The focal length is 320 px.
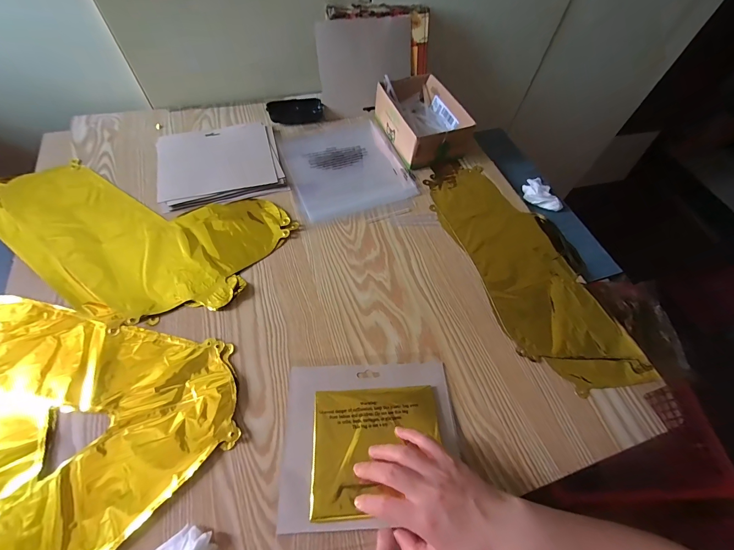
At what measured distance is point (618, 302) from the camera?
769mm

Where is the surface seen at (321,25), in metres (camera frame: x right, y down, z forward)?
(-0.085, -0.469, 0.601)

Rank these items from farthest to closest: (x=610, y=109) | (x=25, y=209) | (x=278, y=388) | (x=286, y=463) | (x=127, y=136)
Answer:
(x=610, y=109) → (x=127, y=136) → (x=25, y=209) → (x=278, y=388) → (x=286, y=463)

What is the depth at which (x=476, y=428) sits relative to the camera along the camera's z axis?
37.9 centimetres

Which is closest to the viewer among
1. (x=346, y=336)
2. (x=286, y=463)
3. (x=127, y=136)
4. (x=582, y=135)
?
(x=286, y=463)

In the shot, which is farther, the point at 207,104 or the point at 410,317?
the point at 207,104

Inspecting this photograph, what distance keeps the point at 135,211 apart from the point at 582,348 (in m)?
0.710

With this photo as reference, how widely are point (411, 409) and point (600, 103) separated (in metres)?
1.278

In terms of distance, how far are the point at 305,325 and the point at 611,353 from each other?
0.425 meters

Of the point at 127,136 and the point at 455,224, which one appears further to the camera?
the point at 127,136

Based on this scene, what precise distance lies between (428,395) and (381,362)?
0.232 feet

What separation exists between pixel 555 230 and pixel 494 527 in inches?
18.70

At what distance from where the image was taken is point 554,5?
0.744m

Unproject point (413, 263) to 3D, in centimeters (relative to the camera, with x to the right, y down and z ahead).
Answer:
(7.3, -1.8, 49.9)

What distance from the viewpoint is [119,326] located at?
16.41 inches

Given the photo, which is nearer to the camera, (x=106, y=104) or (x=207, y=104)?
(x=207, y=104)

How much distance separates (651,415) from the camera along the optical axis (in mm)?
401

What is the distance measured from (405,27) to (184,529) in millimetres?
861

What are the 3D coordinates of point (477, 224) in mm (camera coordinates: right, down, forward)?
(191, -87, 550)

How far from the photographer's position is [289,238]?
0.511 meters

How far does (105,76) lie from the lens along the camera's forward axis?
2.868ft

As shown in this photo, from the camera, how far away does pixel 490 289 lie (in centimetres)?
48.5

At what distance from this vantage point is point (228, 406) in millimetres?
370
